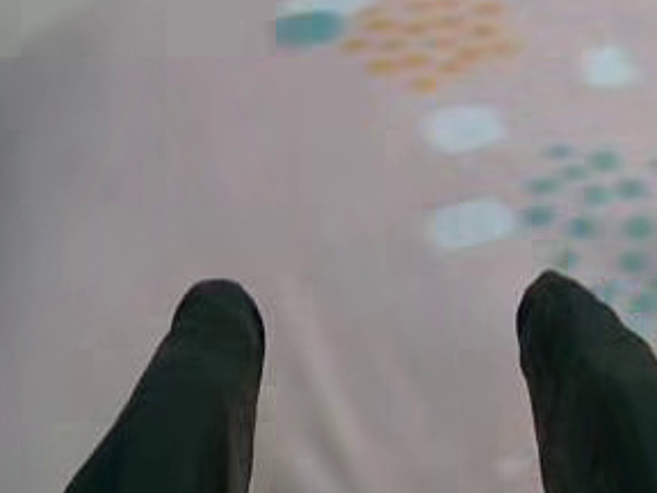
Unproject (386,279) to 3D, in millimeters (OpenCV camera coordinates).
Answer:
(17, 9, 275)

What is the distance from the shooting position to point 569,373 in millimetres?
90

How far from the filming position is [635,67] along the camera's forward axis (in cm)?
29.8

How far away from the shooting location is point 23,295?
31.1 centimetres

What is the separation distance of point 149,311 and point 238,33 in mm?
114

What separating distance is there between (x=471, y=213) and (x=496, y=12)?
0.09 meters

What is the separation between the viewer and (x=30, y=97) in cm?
38.0

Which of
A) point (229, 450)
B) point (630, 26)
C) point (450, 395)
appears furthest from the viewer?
point (630, 26)

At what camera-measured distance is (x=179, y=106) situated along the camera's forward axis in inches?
12.80

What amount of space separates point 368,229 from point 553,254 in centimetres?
5.4

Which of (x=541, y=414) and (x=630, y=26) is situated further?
(x=630, y=26)

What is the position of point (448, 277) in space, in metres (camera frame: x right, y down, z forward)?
(0.034, 0.008, 0.272)

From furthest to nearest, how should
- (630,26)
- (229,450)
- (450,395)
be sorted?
(630,26) → (450,395) → (229,450)

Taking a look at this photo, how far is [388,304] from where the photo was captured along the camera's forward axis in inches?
10.71

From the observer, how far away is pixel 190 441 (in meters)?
0.08

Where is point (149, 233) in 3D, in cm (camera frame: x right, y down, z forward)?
(-5.8, -0.4, 30.1)

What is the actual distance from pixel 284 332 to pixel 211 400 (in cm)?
19.3

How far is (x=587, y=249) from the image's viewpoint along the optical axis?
268 mm

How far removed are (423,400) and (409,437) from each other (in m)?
0.01

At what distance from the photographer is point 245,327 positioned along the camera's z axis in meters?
0.10

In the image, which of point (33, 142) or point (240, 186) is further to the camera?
point (33, 142)

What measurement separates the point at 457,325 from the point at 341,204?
2.06 inches

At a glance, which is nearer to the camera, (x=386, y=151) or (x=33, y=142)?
(x=386, y=151)
